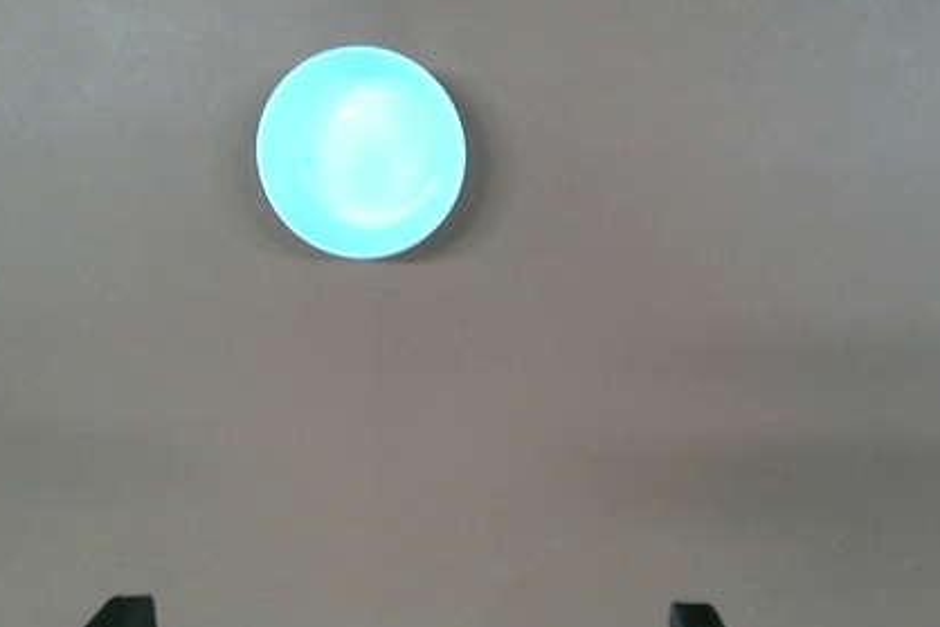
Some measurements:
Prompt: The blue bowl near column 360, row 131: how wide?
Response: 12.1 cm

